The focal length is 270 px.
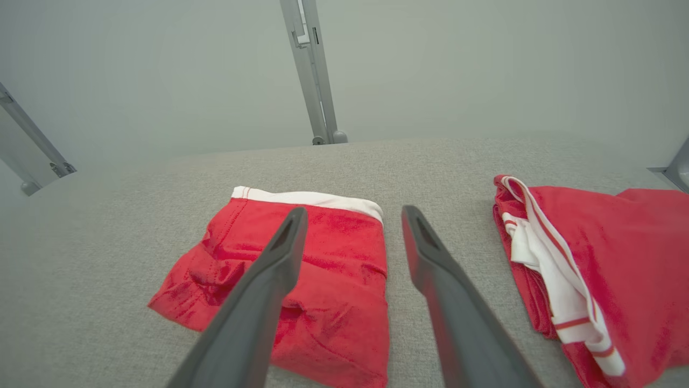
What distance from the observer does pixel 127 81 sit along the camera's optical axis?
2.405 feet

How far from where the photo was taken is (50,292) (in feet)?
0.911

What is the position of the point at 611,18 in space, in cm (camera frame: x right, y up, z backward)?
(54.8, 35.7, -51.0)

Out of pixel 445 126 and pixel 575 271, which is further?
pixel 445 126

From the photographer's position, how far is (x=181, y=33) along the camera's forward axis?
634mm

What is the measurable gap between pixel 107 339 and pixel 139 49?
74.7 centimetres

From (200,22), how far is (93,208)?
18.91 inches

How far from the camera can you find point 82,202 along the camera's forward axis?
1.384 feet

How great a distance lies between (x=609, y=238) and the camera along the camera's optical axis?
202mm

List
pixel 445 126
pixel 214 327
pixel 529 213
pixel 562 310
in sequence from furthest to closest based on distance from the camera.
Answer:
1. pixel 445 126
2. pixel 529 213
3. pixel 562 310
4. pixel 214 327

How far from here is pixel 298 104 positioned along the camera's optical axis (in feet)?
2.364

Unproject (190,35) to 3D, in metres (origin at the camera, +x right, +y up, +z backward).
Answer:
(-0.375, 0.384, -0.636)

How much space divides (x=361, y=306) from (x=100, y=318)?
0.255 m

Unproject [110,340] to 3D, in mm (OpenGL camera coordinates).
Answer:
(-206, -131, -225)

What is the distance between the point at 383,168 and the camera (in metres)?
0.363

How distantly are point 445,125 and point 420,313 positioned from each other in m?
0.613

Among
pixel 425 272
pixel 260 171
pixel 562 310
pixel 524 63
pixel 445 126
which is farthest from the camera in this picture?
pixel 445 126

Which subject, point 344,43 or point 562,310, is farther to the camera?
point 344,43

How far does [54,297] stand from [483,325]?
0.415m

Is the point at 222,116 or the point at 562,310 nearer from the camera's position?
the point at 562,310

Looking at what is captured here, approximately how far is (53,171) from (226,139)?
2.456 feet

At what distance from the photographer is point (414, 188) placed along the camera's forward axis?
0.319 metres

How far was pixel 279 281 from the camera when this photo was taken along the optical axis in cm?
8.1
